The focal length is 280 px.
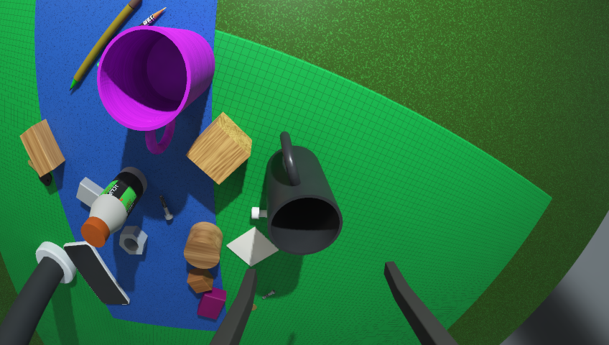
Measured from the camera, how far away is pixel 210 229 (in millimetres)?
356

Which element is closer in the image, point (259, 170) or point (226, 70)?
point (226, 70)

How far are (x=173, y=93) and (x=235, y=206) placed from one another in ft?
0.541

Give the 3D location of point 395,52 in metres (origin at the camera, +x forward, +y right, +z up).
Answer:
(1.074, 0.385, 0.510)

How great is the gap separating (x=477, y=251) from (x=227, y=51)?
56.7cm

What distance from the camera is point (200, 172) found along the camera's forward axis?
333mm

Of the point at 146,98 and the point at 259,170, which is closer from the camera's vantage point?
the point at 146,98

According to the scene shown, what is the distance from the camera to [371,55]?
3.515 ft

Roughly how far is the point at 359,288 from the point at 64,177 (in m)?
0.520

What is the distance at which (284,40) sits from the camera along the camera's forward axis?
1.005 metres

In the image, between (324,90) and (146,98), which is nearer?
(146,98)

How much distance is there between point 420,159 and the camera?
0.368 meters

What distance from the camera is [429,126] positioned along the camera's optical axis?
348 mm

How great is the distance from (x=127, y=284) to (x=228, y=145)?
357 millimetres

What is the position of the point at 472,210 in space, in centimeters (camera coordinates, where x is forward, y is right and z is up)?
(43.0, 29.5, -6.8)

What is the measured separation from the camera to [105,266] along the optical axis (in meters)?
0.376

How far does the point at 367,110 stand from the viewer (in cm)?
32.7
